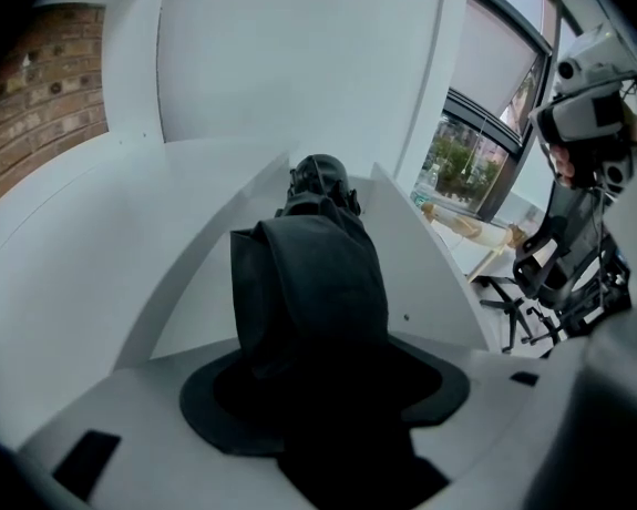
Prompt: hey which is further back, point (176,201) or point (422,129)
Response: Point (422,129)

Prompt: hey which is further back, point (254,172) or point (269,109)
Response: Point (269,109)

Prompt: hey which is further back, point (208,159) or point (193,116)
Response: Point (193,116)

Prompt: Estimate how far point (176,201) lies from point (412,282) in the physical scene. In cm, please.
Response: 21.4 centimetres

Prompt: depth of point (412,282)
In cm, please.
Response: 15.3 centimetres

Prompt: Judging from the image, how far is point (269,109) from point (208,159) in cm?
Response: 50.7 centimetres

